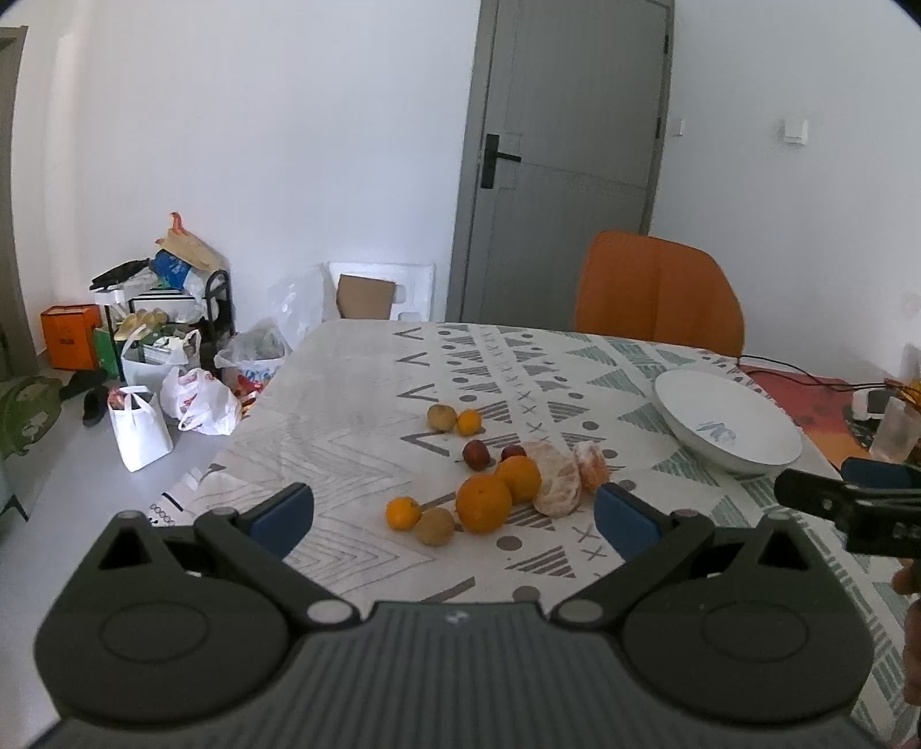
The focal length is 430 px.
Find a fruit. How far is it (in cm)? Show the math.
Position in the image: (494, 478)
Edges: (472, 476), (494, 529)
Size in the image = √((494 - 472)² + (529 - 476)²) = 57 px
Real size ≈ 4.3 cm
Depth = focal length · real size / size in the image = 430 · 4.3 / 57 = 32.4 cm
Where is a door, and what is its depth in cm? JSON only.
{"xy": [567, 155], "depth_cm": 160.3}
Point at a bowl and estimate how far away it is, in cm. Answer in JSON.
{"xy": [726, 420], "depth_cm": 47.5}
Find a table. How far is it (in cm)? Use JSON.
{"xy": [345, 403], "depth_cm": 43.4}
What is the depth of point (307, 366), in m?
0.500
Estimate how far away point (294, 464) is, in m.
0.343
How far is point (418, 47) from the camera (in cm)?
134.3
